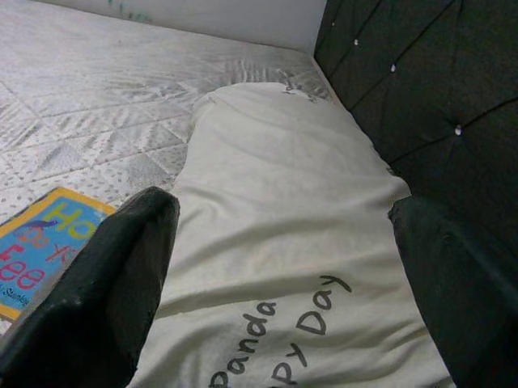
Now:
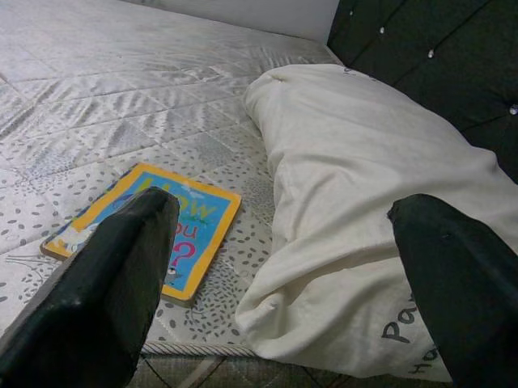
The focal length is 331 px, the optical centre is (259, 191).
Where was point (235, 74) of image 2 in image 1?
[202, 90]
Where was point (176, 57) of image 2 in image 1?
[143, 74]
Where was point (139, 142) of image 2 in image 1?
[70, 165]
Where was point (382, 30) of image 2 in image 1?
[356, 42]
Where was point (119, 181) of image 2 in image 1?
[31, 206]
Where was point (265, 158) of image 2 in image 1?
hidden
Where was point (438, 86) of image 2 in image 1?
[397, 102]
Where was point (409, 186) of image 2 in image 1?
[264, 226]
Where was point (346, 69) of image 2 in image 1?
[288, 88]
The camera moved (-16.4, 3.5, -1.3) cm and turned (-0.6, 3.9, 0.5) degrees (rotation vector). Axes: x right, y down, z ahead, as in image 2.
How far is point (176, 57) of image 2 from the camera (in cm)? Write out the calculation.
Match in image 1: (143, 74)
Lens distortion: small
With the camera's turn undone = (143, 74) rotated by (0.6, -3.9, -0.5) degrees = (115, 68)
Parallax in x = 115 − 176 = -61 px
Pixels from centre = 115 − 259 = -144 px
Depth = (focal length × move right − pixels from centre × move ahead) ÷ parallax = (331 × (-16.4) − (-144) × (-1.3)) ÷ (-61) = (-5428.4 − 187.2) ÷ (-61) = -5615.6 ÷ (-61) = 92.1 cm
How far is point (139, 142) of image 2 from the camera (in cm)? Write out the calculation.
Match in image 1: (70, 165)
Lens distortion: small
With the camera's turn undone = (70, 165) rotated by (0.6, -3.9, -0.5) degrees = (38, 162)
Parallax in x = 38 − 139 = -101 px
Pixels from centre = 38 − 259 = -221 px
Depth = (focal length × move right − pixels from centre × move ahead) ÷ parallax = (331 × (-16.4) − (-221) × (-1.3)) ÷ (-101) = (-5428.4 − 287.3) ÷ (-101) = -5715.7 ÷ (-101) = 56.6 cm
